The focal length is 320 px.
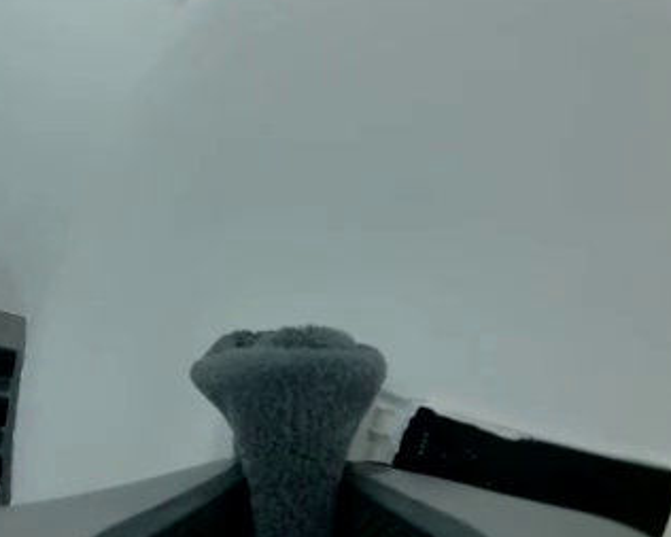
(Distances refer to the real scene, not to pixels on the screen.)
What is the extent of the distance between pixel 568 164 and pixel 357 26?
184 mm

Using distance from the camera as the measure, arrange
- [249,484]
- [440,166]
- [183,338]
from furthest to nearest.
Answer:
1. [183,338]
2. [440,166]
3. [249,484]

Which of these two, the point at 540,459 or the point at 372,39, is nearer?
the point at 540,459

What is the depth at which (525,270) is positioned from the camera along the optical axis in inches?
3.71

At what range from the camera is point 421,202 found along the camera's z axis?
0.13 meters

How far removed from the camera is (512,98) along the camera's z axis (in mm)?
116

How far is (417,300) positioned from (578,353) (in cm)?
5.4

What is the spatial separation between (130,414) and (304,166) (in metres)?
0.23

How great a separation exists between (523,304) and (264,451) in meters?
0.09

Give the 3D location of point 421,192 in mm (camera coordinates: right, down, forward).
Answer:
(35, -31, 127)

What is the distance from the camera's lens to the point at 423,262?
4.58 inches

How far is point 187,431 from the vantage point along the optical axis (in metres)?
0.16

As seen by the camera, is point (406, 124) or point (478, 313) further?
point (406, 124)

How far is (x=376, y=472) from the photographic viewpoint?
0.270ft

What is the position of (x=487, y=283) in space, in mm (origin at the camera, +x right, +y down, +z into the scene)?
(49, 4, 100)

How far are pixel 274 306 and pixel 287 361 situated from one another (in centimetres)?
8.1

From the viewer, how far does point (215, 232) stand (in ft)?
0.71

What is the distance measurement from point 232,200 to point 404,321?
0.514ft

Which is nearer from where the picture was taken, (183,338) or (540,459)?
(540,459)

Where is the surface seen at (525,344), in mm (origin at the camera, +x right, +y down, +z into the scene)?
(56, 21, 87)

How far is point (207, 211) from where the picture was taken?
236mm

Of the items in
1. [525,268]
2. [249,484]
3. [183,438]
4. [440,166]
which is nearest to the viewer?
[249,484]

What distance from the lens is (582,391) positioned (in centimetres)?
7.3
